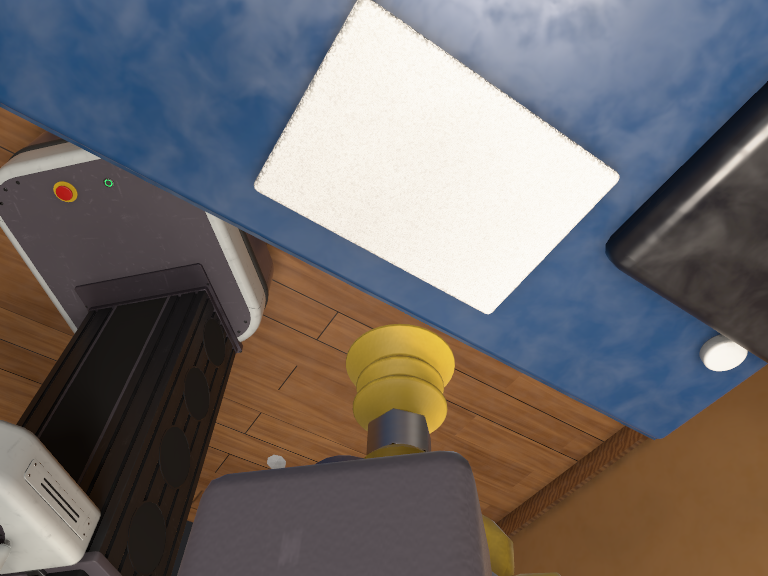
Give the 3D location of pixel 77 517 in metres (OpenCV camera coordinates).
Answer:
(-0.436, 0.327, 0.833)

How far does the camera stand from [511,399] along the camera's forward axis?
1.964m

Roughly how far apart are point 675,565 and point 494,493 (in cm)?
71.7

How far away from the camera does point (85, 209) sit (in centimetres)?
125.0

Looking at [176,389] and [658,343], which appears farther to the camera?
[176,389]

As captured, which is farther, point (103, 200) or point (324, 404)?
point (324, 404)

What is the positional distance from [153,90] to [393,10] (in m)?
0.196

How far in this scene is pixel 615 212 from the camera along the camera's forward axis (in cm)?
52.5

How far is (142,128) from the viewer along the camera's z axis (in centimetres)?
47.7

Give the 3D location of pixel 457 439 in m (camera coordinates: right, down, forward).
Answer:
(0.262, 0.539, 2.083)

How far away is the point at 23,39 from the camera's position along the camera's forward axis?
43.6cm

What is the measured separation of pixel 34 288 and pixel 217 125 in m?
1.492

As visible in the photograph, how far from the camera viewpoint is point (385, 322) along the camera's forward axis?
5.786ft

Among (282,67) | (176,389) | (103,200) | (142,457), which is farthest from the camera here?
(103,200)

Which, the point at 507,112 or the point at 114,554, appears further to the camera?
the point at 114,554

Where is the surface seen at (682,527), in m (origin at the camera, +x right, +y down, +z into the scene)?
(0.877, 0.703, 1.719)

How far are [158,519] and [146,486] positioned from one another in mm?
66

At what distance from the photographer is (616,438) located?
2052mm

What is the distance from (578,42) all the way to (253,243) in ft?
3.682

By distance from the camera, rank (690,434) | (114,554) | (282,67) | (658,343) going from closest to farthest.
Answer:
(282,67) → (658,343) → (114,554) → (690,434)

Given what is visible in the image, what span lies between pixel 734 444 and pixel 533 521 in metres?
0.833

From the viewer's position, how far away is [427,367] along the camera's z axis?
0.405ft

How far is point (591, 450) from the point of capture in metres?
2.123
